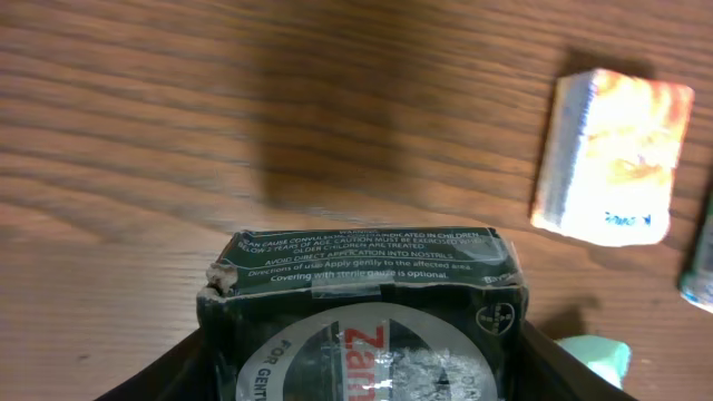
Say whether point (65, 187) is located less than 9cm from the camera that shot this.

No

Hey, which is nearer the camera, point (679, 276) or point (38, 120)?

Point (38, 120)

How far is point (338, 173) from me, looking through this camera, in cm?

16.8cm

